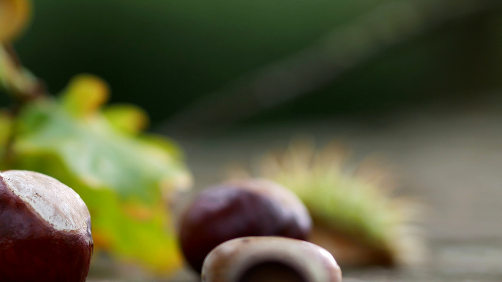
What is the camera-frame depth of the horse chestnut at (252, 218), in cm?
48.8
